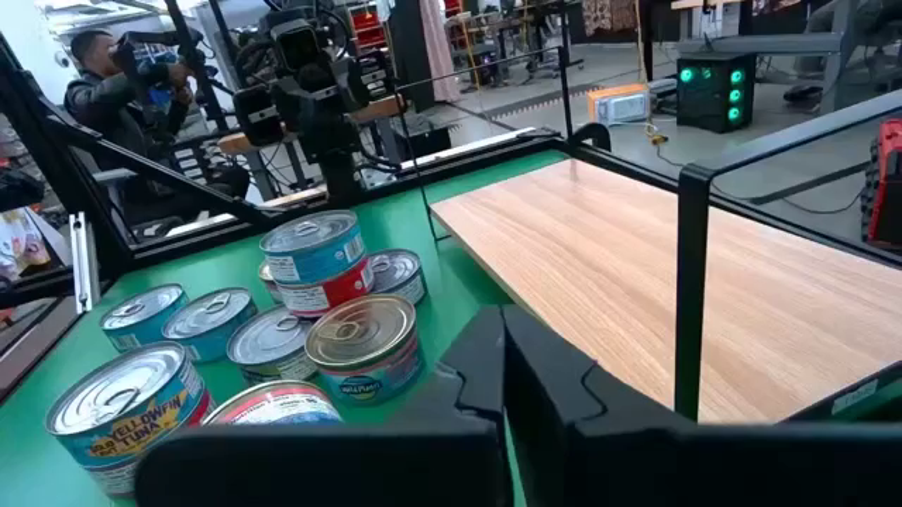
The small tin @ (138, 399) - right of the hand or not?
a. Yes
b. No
b
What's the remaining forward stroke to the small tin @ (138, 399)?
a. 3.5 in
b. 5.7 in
b
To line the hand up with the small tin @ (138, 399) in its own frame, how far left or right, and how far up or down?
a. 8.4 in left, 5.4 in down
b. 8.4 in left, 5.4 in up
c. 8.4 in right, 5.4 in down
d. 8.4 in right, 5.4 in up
a
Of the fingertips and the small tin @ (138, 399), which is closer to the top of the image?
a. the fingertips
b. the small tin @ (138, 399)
a
